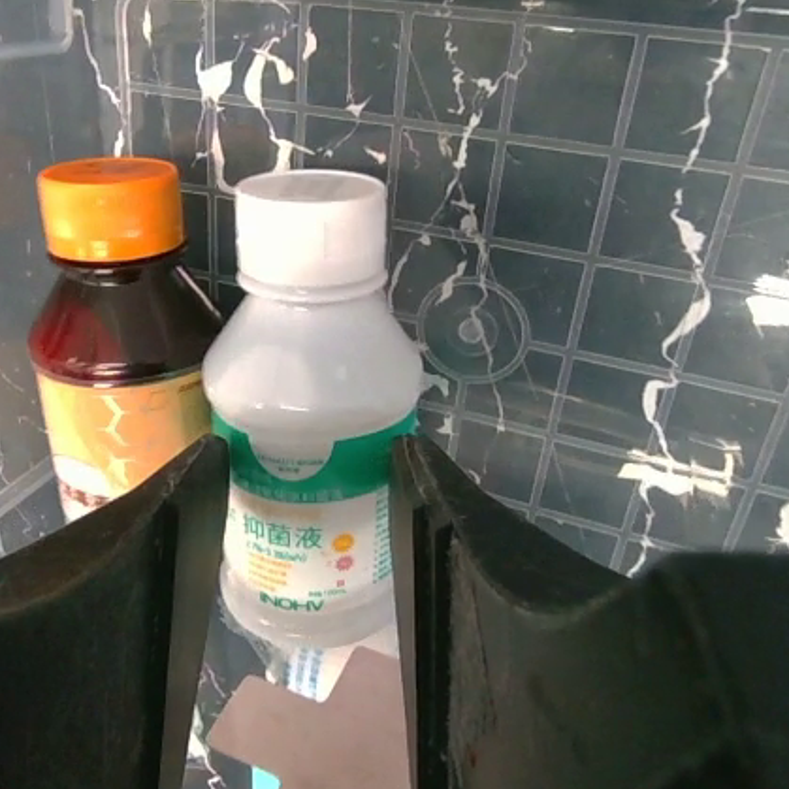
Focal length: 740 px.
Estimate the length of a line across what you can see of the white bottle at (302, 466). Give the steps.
Physical span: about 10.0 cm
Opposite edges: (285, 642), (332, 172)
Apparent span = sqrt((332 - 285)^2 + (642 - 172)^2) = 472 px
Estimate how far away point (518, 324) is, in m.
0.16
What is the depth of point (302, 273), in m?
0.13
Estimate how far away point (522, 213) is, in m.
0.15
